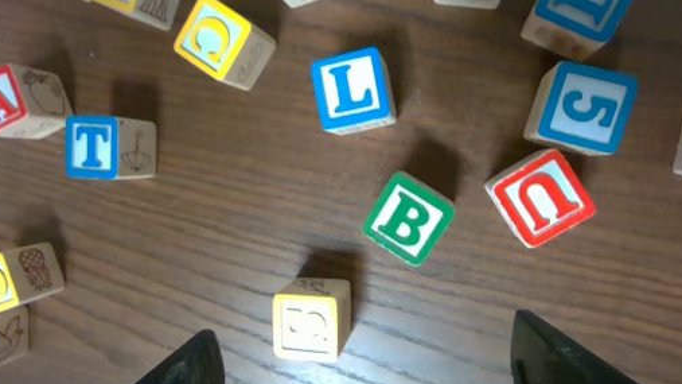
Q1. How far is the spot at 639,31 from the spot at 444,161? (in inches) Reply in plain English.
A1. Measured point to point, the spot at 639,31 and the spot at 444,161 are 3.9 in apart.

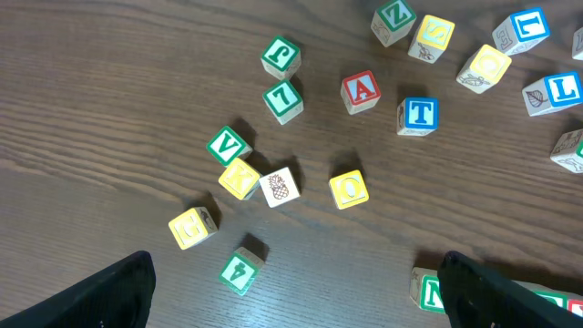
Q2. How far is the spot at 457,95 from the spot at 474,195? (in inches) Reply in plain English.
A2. Measured point to point, the spot at 457,95 and the spot at 474,195 are 4.1 in apart.

